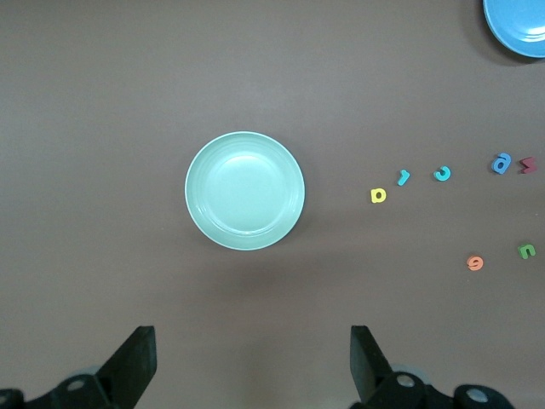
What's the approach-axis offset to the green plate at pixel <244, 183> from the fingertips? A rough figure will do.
approximately 40 cm
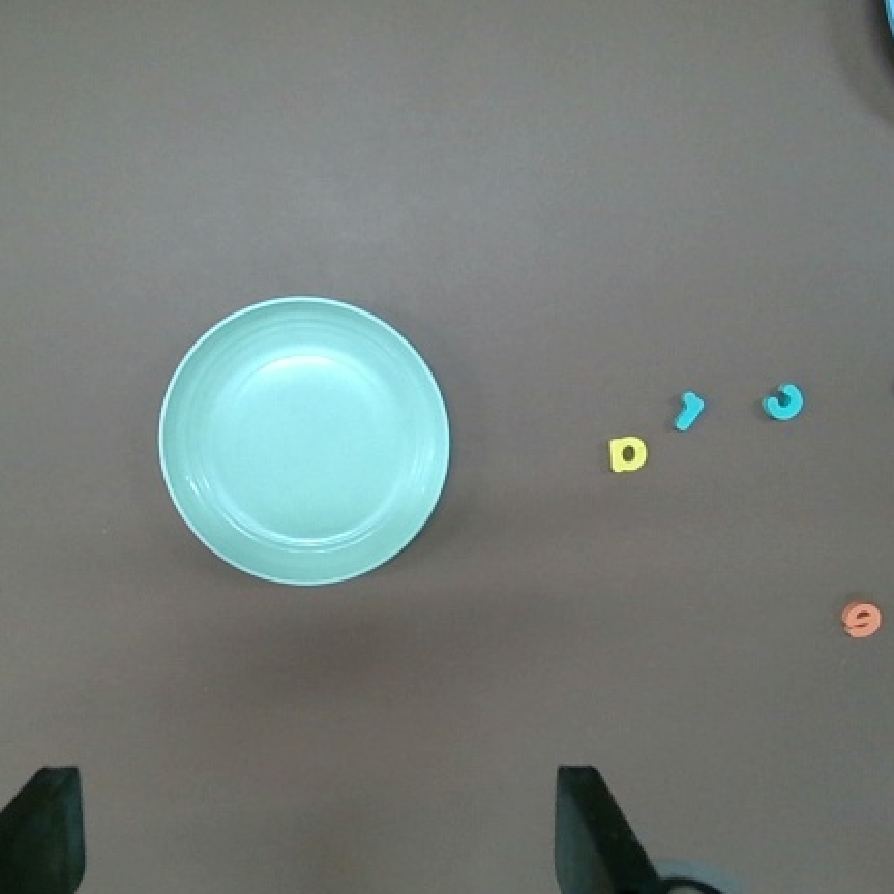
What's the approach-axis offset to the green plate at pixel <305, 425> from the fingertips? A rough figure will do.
approximately 41 cm
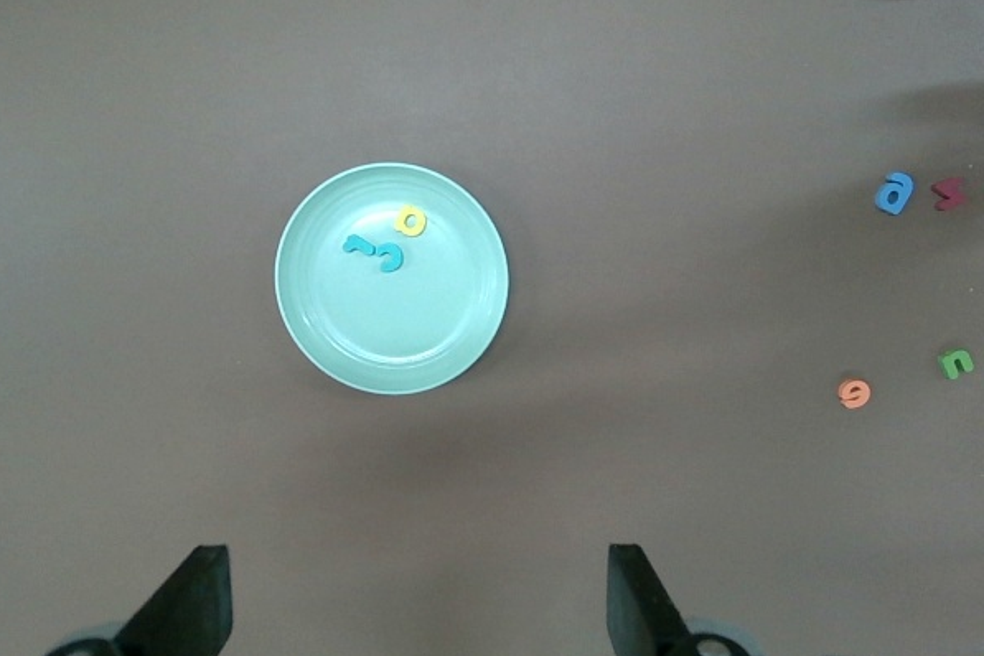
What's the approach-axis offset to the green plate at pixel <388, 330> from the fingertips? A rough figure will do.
approximately 41 cm
